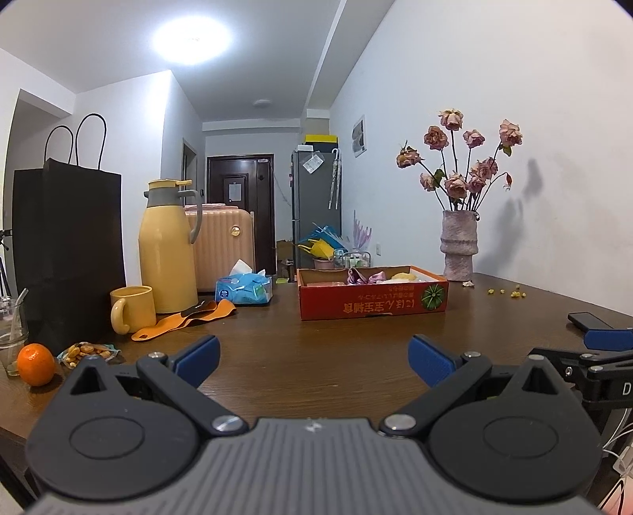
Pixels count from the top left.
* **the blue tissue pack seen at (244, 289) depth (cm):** 68.3
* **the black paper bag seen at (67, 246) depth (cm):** 35.7
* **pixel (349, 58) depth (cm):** 235.3
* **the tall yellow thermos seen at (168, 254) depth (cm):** 59.9
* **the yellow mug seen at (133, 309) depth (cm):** 47.6
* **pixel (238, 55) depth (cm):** 241.2
